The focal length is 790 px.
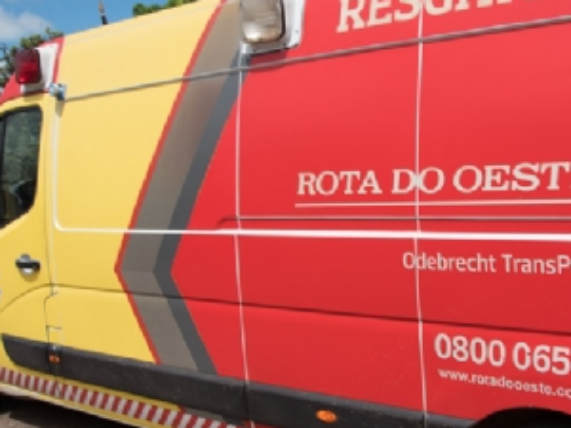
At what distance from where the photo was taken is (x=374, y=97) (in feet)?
11.2

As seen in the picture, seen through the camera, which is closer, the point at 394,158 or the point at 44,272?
the point at 394,158

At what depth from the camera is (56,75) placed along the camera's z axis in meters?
5.27

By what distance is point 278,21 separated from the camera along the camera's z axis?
3.80 meters

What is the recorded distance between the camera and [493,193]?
9.71 feet

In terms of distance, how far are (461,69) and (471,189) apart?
49cm

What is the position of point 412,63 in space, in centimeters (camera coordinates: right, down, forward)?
(53, -63, 328)

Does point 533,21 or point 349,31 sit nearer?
point 533,21

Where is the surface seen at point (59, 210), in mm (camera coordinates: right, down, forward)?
(-1377, -20, 5151)

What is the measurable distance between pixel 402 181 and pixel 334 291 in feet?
2.05

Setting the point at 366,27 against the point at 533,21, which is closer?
the point at 533,21

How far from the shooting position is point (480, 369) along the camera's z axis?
120 inches

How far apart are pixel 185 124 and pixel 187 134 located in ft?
0.18

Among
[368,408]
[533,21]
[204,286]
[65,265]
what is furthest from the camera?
[65,265]

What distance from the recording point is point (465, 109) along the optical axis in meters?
3.08

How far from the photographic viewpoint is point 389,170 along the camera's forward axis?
333 cm

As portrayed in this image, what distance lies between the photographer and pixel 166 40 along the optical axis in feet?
14.6

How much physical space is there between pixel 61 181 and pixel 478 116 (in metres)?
2.99

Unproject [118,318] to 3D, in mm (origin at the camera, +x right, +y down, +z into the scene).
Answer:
(-957, 614, 4782)

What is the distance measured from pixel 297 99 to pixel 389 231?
0.82m

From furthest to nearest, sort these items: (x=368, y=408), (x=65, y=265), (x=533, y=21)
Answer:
(x=65, y=265) → (x=368, y=408) → (x=533, y=21)

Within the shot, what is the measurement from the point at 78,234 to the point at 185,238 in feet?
3.37

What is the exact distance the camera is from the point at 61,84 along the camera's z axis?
17.0ft
